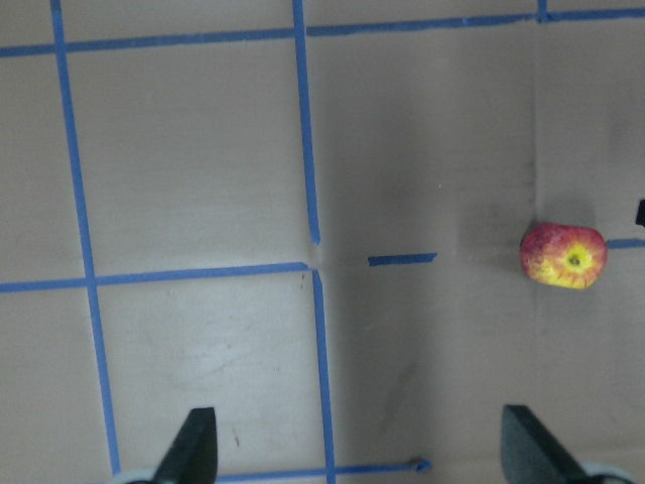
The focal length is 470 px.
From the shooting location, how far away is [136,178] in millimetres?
475

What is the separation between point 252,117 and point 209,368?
0.880 feet

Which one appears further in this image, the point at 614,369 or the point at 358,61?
the point at 614,369

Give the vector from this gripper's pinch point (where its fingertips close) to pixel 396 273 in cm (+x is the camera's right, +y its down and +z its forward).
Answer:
(6.3, -2.6, 33.5)

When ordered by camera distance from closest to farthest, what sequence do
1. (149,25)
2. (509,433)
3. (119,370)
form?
(509,433), (149,25), (119,370)

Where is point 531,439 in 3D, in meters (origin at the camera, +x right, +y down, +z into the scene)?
(0.055, 0.052, 0.123)

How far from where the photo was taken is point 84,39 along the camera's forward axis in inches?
17.96

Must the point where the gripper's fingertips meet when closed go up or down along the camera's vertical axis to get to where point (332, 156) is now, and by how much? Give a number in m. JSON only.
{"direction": "up", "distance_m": 0.146}

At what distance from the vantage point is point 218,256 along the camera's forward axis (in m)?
0.487

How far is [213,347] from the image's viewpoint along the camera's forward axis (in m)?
0.500

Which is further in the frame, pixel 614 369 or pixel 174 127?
pixel 614 369

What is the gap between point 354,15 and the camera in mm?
459

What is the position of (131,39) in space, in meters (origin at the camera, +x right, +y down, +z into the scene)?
(-0.190, -0.200, 0.457)

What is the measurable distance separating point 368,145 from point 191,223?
0.198m

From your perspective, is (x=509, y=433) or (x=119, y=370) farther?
(x=119, y=370)

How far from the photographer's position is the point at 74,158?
1.544ft

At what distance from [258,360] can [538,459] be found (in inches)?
16.14

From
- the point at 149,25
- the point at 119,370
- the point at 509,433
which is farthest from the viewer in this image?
the point at 119,370

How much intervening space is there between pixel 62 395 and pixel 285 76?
0.412 metres

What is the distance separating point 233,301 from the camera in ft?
1.621

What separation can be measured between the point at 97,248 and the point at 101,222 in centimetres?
2.8

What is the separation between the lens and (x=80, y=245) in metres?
0.483

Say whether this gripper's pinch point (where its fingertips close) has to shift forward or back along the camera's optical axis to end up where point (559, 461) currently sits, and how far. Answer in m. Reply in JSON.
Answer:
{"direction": "back", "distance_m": 0.049}

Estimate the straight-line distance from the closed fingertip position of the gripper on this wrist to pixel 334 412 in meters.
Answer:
0.375

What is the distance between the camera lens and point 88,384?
50.2 cm

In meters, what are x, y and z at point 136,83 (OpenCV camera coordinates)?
(-0.187, -0.159, 0.463)

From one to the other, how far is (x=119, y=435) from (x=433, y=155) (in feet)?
1.482
